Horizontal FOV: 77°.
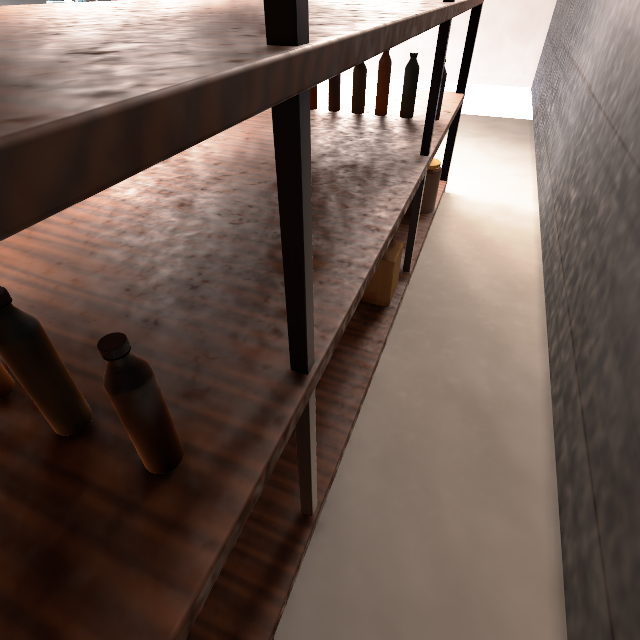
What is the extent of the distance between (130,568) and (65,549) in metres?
0.093

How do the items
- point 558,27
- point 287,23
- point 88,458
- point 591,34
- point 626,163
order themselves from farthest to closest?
point 558,27 → point 591,34 → point 626,163 → point 88,458 → point 287,23

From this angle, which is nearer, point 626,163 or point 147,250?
point 147,250

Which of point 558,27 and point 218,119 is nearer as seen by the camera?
point 218,119

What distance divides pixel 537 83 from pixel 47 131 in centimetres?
648.0

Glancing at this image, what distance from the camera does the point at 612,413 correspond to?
1.018m

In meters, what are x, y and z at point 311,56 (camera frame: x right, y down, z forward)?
(-0.009, -0.279, 0.427)

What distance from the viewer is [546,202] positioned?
2.586m

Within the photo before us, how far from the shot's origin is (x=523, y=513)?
119.6 centimetres

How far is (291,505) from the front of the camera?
1.127 metres

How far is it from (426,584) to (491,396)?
28.69 inches

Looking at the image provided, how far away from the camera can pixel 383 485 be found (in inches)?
49.78

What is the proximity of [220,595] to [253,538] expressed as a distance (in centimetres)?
14.3

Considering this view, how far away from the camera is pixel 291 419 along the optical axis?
2.183 ft

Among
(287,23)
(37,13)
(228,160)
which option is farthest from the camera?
(228,160)

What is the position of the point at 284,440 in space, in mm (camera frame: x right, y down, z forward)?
(-58, 195, 653)

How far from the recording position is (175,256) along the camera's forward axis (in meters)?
1.061

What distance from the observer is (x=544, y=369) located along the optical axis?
1641 mm

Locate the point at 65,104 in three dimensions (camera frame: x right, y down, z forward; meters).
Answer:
(-0.138, -0.117, 0.219)

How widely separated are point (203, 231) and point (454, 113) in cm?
175.3

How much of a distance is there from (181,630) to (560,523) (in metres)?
1.139

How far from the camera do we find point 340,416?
1358 mm

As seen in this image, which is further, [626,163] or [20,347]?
[626,163]
